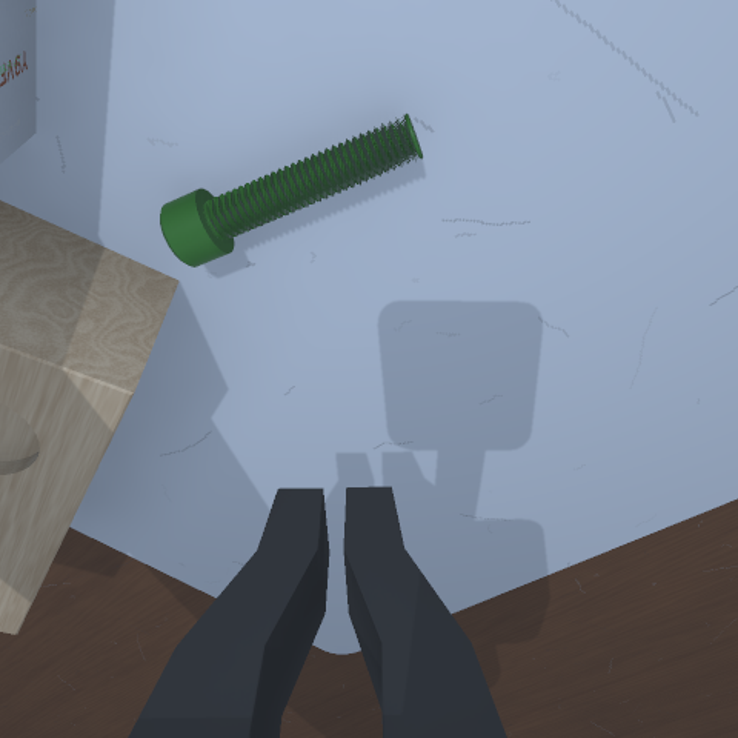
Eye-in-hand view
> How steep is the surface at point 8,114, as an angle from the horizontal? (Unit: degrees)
90
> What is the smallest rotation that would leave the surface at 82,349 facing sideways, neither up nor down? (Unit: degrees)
0
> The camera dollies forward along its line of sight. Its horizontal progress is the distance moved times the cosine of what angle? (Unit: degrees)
49
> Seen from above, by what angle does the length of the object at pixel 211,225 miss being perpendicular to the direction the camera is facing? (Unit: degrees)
23
